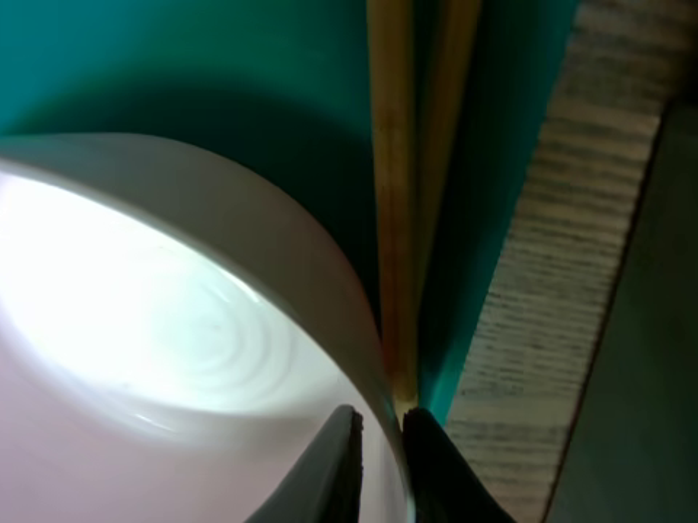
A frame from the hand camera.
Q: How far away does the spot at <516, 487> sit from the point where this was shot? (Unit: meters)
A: 0.146 m
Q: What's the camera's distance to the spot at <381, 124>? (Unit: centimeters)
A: 9.1 cm
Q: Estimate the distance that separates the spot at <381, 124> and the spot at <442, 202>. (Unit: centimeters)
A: 2.2 cm
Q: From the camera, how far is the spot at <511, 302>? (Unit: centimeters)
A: 11.1 cm
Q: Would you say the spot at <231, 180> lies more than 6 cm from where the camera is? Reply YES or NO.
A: YES
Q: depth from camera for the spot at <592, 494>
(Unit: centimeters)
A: 11.3 cm
